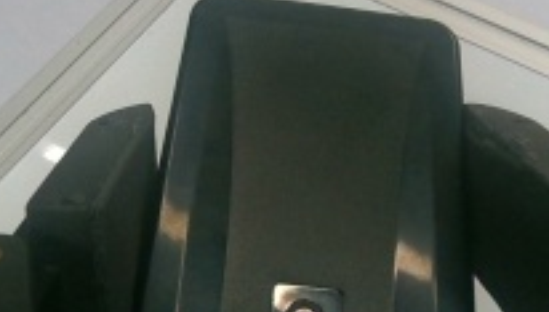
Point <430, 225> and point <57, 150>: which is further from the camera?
point <57, 150>
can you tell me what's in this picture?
it's a close-up of a dark, rounded rectangular object with a shiny metal piece near the bottom, with black gripper fingers on both sides and a pale surface behind it.
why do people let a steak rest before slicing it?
resting helps the meat hold on to its juices so less runs out when you cut it.
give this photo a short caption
a dark object with rounded corners sits between two black gripper fingers.
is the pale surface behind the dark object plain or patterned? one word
plain
